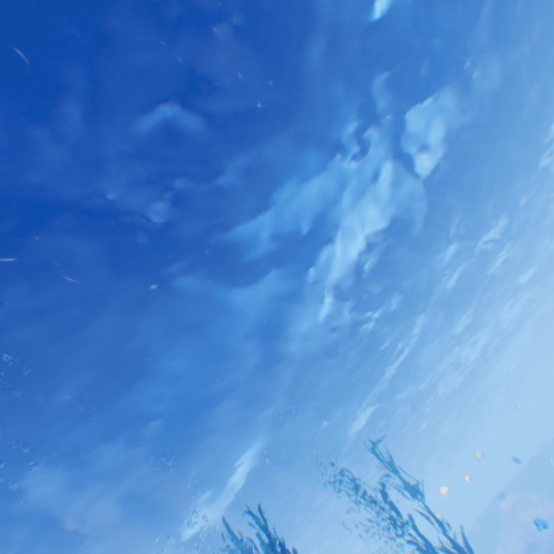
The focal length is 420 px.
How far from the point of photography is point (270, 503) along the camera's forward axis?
22.7 m

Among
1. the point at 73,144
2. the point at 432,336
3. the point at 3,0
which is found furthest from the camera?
the point at 432,336

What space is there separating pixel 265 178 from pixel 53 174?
5.20 meters

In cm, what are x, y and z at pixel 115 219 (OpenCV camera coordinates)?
(-352, -125, 891)

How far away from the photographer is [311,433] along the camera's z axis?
21415 mm

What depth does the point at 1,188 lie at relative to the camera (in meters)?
7.23

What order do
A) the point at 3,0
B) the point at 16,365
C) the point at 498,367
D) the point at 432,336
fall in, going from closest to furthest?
the point at 3,0
the point at 16,365
the point at 432,336
the point at 498,367

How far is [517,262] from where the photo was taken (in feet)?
94.0

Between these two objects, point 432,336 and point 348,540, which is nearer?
point 432,336

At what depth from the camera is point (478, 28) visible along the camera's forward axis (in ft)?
44.9

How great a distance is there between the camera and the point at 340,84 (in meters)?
11.2

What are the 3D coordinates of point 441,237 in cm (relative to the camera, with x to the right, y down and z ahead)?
(737, -178, 1954)

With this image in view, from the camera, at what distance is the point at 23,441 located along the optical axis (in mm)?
10225

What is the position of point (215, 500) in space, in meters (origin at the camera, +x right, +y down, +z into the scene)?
(-2.79, 9.91, 18.46)

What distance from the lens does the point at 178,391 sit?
1313 centimetres

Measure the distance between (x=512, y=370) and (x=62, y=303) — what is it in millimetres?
49445

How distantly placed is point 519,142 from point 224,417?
17.6m

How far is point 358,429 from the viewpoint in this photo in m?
25.6

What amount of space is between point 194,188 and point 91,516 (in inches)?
448

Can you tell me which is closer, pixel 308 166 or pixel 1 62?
pixel 1 62

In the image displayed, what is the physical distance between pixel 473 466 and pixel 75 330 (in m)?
73.8

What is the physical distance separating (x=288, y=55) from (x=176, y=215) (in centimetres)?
447
